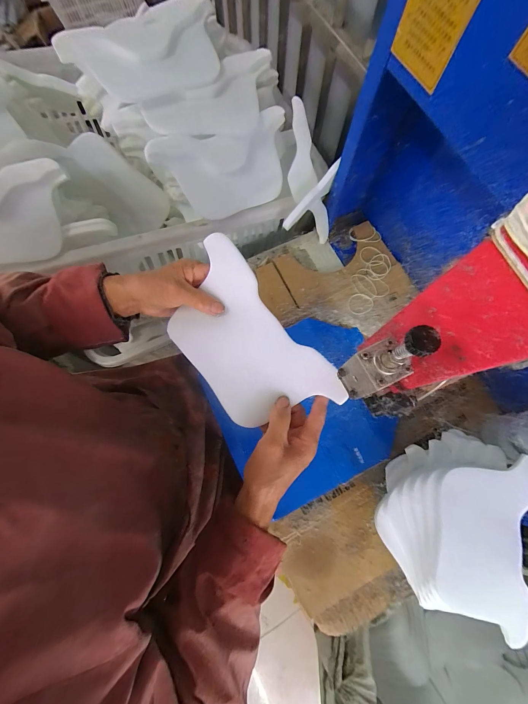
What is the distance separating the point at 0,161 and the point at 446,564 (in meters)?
0.882

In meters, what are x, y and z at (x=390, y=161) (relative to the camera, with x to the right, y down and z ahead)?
(0.233, -0.351, 0.512)

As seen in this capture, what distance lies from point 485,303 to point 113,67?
2.071 ft

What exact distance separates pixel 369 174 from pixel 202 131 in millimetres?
320

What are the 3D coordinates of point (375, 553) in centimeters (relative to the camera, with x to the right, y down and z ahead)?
(18.5, 33.4, 46.1)

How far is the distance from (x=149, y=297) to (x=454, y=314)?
31.3 centimetres

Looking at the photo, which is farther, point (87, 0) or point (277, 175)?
point (87, 0)

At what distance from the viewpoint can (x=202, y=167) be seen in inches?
18.60

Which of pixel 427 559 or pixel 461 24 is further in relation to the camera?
pixel 427 559

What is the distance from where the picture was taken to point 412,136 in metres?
0.453

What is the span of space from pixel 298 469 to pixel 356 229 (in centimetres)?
54.4

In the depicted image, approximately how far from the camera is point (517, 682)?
1.647ft

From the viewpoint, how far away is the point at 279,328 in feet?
1.161

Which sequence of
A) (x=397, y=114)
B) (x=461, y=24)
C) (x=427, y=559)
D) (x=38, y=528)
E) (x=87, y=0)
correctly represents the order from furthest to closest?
(x=87, y=0), (x=397, y=114), (x=427, y=559), (x=461, y=24), (x=38, y=528)

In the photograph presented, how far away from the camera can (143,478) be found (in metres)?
0.346

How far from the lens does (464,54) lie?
0.846 feet

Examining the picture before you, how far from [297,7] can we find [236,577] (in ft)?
3.566

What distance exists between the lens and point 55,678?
174mm

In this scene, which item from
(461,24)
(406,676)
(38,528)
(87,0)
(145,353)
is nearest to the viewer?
(38,528)

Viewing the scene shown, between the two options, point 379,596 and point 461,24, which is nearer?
point 461,24

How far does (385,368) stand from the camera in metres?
0.213

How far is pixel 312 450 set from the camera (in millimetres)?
327

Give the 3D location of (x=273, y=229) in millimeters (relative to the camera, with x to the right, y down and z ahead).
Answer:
(23, -288, 653)
